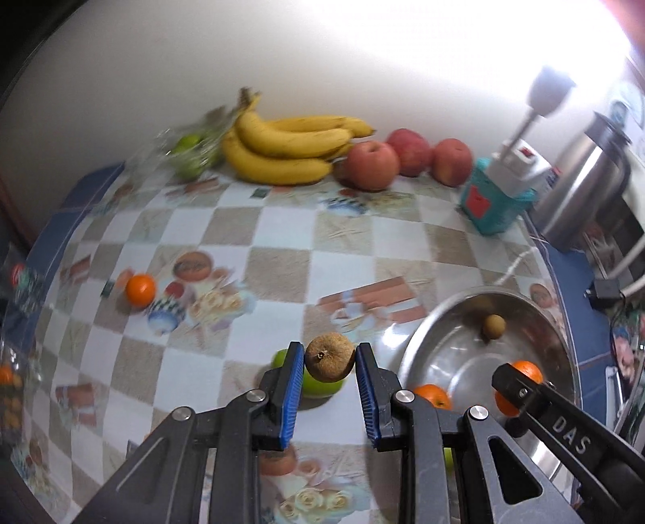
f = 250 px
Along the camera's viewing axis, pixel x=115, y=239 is 0.257m out.
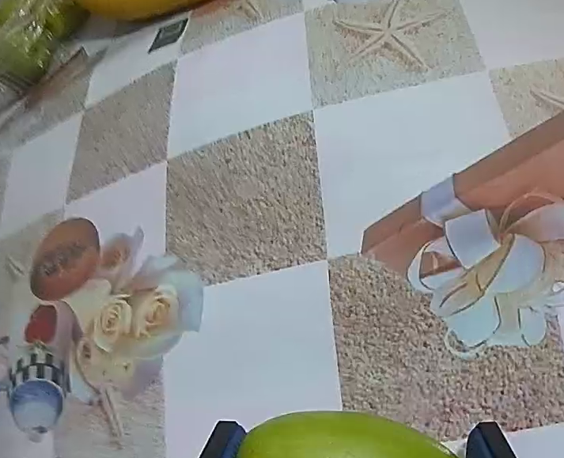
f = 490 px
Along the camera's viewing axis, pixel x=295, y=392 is 0.140m out.
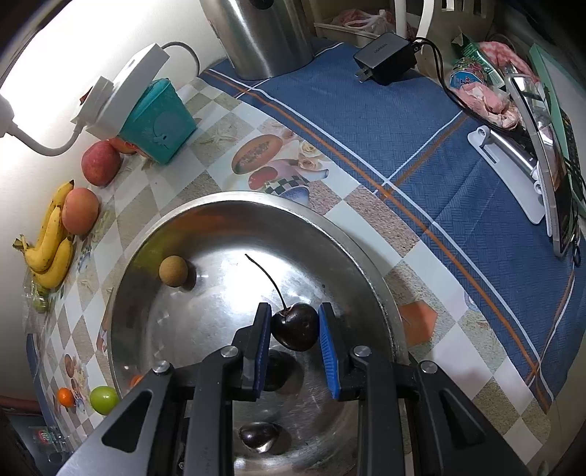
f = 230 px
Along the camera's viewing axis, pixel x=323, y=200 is 0.163m out.
